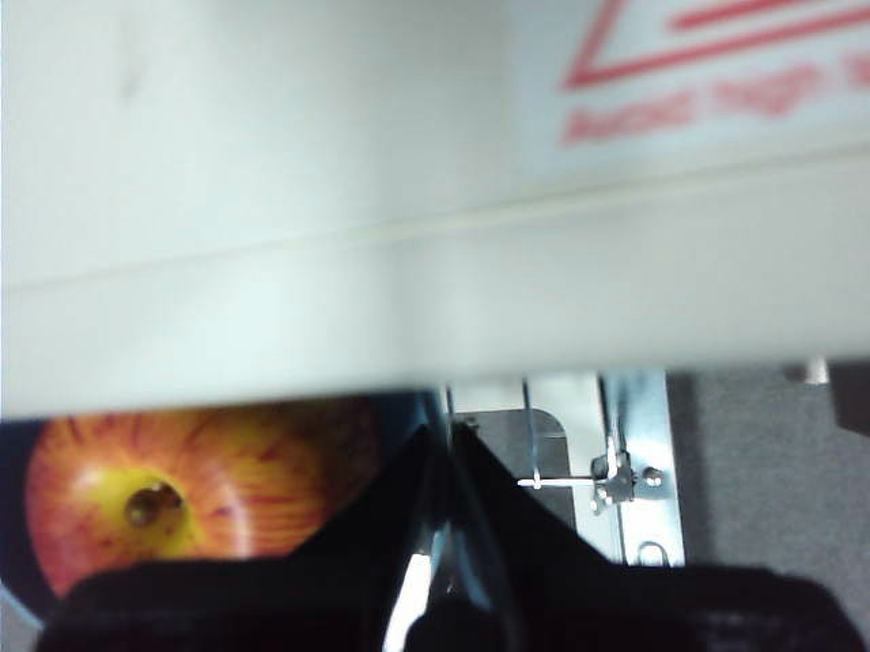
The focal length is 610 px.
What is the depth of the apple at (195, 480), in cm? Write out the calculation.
Actual size ≈ 7.3 cm
Edges: (26, 512), (377, 447)
Size in the image = √((377 − 26)² + (512 − 447)²) = 357 px
Depth = focal length × actual size / size in the image = 610 × 7.3 / 357 = 12.5 cm
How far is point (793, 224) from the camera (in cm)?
5.2
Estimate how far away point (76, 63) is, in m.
0.061
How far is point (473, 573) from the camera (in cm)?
9.4
